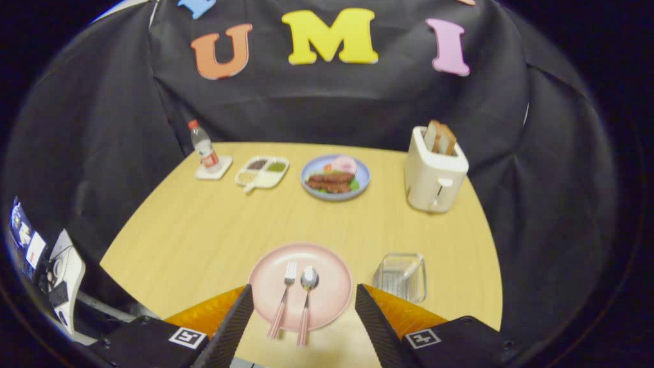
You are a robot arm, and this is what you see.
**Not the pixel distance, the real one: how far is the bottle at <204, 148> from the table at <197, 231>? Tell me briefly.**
About 30.4cm apart.

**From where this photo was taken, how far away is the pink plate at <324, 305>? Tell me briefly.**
About 31.1cm.

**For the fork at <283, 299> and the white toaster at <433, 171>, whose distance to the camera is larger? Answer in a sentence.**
That's the white toaster.

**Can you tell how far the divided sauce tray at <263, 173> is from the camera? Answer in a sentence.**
The divided sauce tray at <263, 173> sits about 65.0cm away.

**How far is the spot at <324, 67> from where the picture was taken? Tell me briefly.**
Close to 65.7cm.

